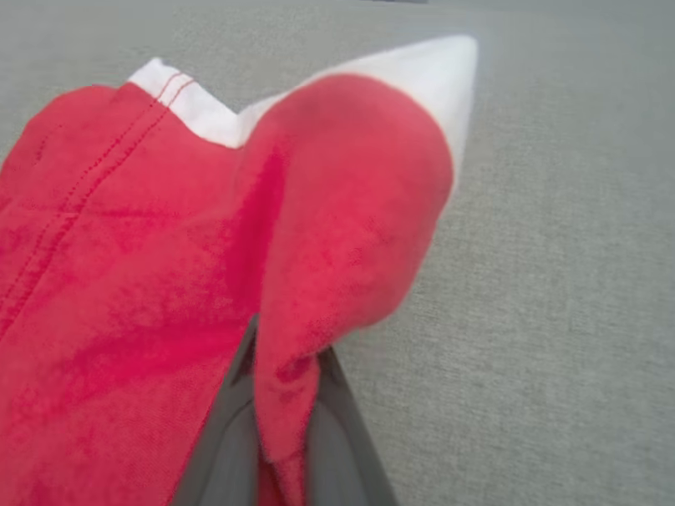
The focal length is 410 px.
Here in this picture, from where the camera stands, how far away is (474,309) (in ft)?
0.529

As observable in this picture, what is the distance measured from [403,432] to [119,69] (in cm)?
28.5

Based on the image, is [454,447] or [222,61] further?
[222,61]

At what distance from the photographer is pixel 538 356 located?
15.1cm

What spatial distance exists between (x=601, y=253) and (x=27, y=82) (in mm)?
356

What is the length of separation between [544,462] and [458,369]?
0.037 m

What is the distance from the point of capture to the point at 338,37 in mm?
280

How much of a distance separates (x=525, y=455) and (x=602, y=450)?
0.94 inches

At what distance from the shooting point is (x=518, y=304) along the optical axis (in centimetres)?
16.2

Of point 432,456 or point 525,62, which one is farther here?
point 525,62

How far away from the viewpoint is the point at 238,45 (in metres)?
0.285

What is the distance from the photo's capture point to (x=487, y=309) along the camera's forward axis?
6.35 inches

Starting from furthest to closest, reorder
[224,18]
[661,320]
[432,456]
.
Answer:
[224,18]
[661,320]
[432,456]

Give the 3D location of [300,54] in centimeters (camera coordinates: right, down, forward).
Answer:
(-2.5, -12.7, 27.3)

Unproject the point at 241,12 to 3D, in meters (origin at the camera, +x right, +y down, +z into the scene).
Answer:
(-0.072, -0.177, 0.308)

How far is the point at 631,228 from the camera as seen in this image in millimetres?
183

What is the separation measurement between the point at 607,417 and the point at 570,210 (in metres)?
0.086

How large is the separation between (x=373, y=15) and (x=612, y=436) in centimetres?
27.1

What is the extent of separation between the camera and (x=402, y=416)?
138mm

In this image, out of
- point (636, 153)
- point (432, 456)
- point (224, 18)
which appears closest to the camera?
point (432, 456)

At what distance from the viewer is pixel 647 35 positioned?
0.874ft

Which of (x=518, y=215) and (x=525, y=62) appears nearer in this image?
(x=518, y=215)

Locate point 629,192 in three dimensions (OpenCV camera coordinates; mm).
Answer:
(124, -25, 195)
